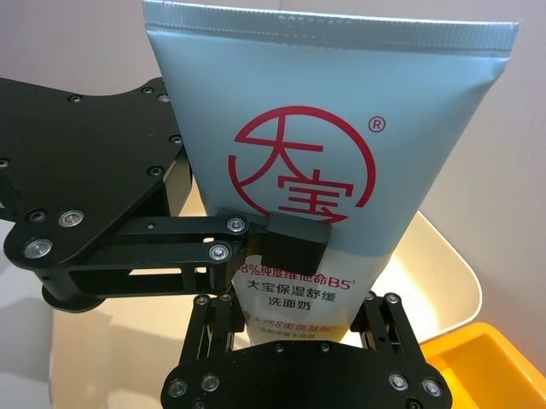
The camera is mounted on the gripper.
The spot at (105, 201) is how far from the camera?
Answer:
Looks like 10.0 cm.
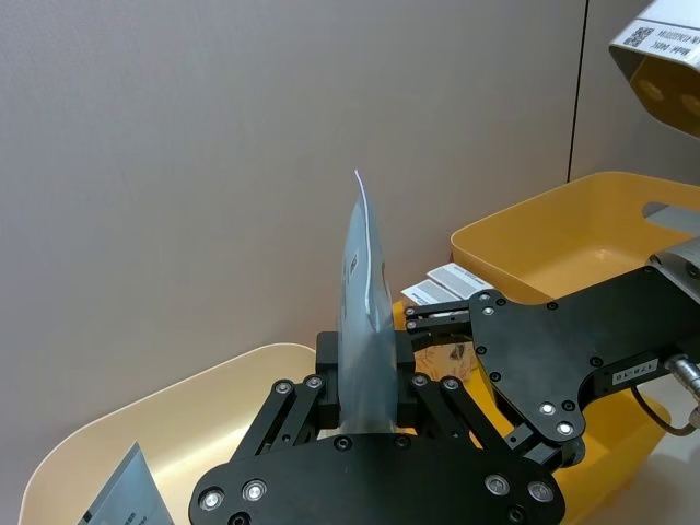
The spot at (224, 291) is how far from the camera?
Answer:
Looks like 38.5 cm.
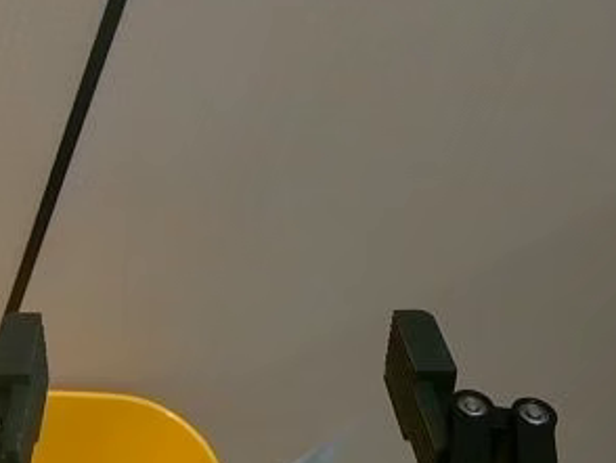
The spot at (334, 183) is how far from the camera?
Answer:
Looks like 23.3 cm.
